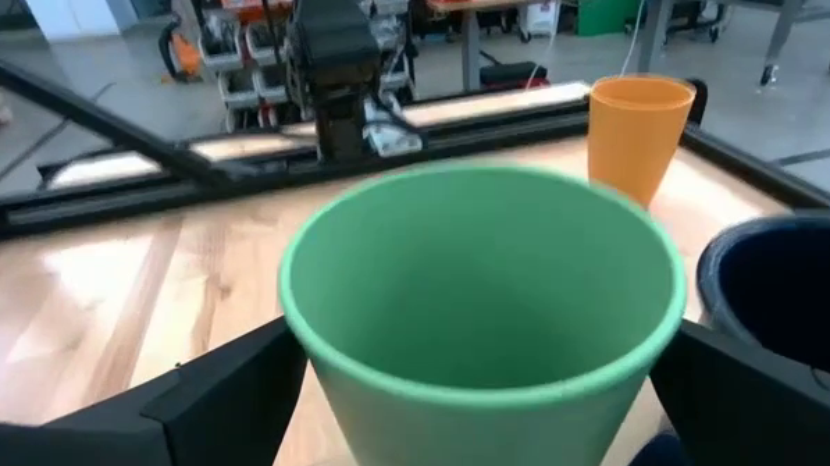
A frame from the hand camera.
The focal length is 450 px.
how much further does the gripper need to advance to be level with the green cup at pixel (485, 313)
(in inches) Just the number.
1.6

